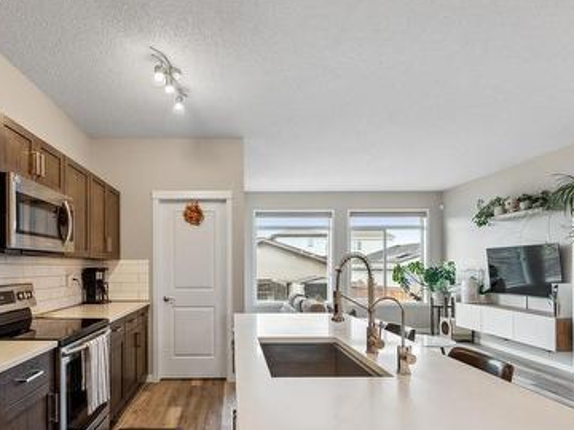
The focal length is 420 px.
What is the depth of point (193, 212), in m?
4.418
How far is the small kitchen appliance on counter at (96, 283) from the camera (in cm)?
415.6
